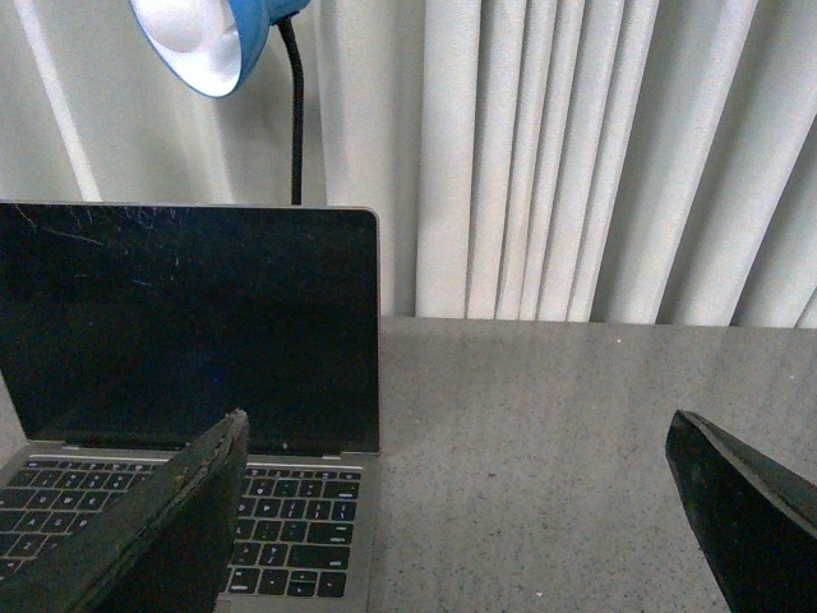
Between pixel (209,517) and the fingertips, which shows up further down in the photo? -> Pixel (209,517).
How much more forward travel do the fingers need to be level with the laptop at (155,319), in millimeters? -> About 246 mm.
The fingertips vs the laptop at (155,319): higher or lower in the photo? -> Lower.
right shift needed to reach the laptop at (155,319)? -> No.
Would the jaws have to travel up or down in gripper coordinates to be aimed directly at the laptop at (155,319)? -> Down.
